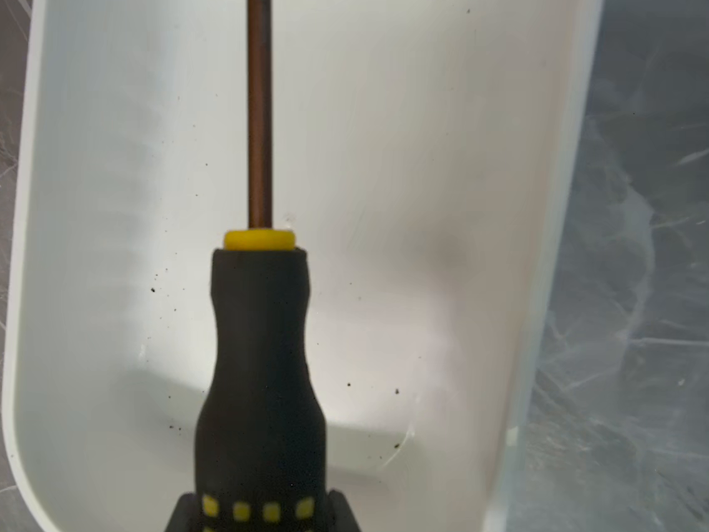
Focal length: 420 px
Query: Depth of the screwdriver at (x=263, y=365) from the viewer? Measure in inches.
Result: Approximately 2.9 in.
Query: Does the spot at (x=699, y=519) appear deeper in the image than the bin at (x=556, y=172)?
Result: Yes.
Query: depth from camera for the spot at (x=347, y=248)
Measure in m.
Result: Approximately 0.183 m.
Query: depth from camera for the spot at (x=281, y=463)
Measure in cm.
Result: Approximately 6.9 cm.
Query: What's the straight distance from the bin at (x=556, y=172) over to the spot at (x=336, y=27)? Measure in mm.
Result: Approximately 113 mm.
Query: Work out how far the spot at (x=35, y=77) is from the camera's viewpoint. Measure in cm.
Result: Approximately 12.6 cm.
